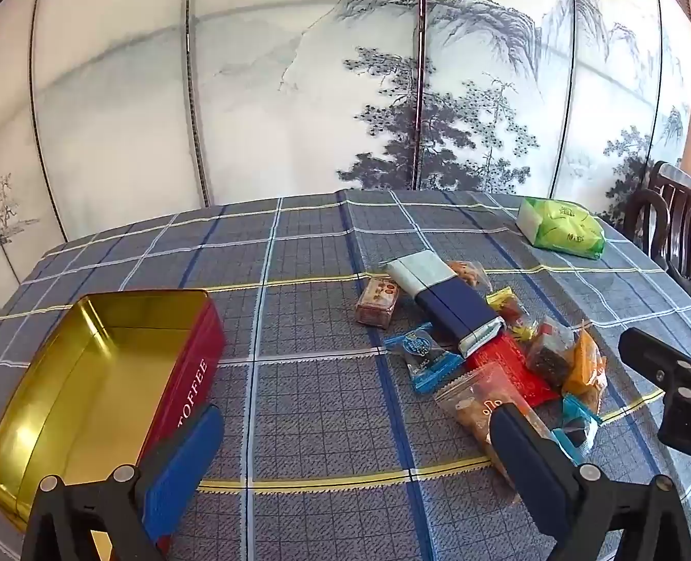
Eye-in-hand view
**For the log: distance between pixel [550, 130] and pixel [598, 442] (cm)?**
Somewhere around 87.4 cm.

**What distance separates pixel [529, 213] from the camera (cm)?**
Close to 43.2 cm.

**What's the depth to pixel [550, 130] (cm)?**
70.0 cm or so.

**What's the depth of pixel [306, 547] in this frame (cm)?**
13.2 cm, roughly.

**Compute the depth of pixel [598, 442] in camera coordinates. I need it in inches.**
Roughly 6.6 in from the viewpoint.

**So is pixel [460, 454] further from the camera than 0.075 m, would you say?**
Yes

